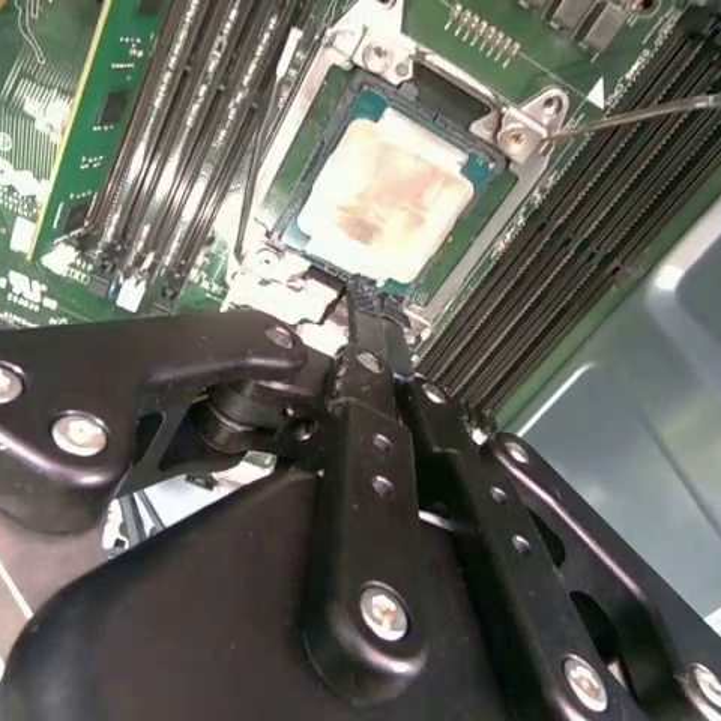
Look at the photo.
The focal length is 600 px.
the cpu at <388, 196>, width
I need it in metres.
Just about 0.042 m.
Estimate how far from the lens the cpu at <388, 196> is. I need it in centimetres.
About 17.8 cm.
